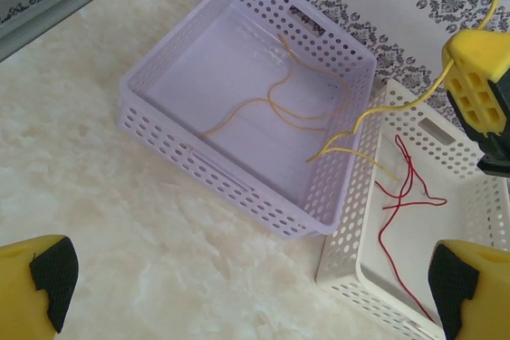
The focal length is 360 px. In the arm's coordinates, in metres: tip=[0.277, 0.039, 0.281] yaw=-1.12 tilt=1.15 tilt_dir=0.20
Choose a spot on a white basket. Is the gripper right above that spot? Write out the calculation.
White basket: pixel (355, 267)
Going straight down, the gripper lands at: (88, 339)
Offset right in the image ≈ 0.218 m
Offset up in the image ≈ 0.065 m
Image right, in the arm's axes = (cos(yaw), sin(yaw)) = (cos(-1.12), sin(-1.12)) = (0.436, -0.900)
Image up, in the arm's axes = (-sin(yaw), cos(yaw)) = (0.900, 0.436)
Move = offset right * image right + offset up * image up = 0.218 * (0.436, -0.900) + 0.065 * (0.900, 0.436) = (0.154, -0.168) m
Target = tip + move = (0.277, 0.039) + (0.154, -0.168) = (0.431, -0.129) m
Distance to move = sqrt(0.154^2 + (-0.168)^2) = 0.228 m
Lined up (within 0.02 m)? 0.228 >= 0.02, so no
